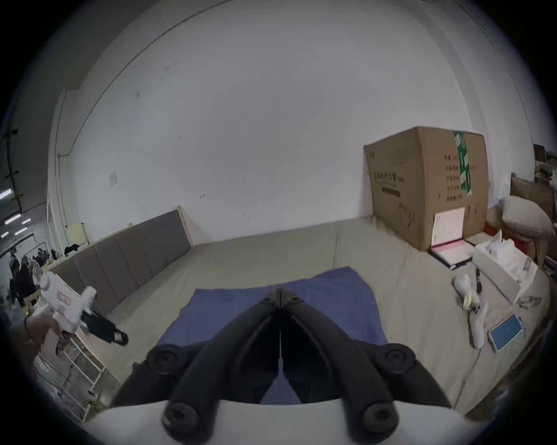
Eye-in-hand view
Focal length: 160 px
<question>Check whether the point at <351, 268> lies at a greater depth than the point at <157, 189>. Return a boolean.</question>
<answer>False</answer>
<question>Is the point at <258, 266> farther from the camera than the point at <340, 218>? Return a boolean.</question>
<answer>False</answer>
<question>Range to the point at <347, 191>? Measure in inches. No need to be exact.</question>
<answer>42 in</answer>
<question>Give me the depth of the point at <367, 205>. Measure in inches. No need to be exact.</question>
<answer>42 in</answer>
<question>So how far away from us is the point at <391, 119> in this picture? Measure in inches. No need to be exact.</question>
<answer>33 in</answer>
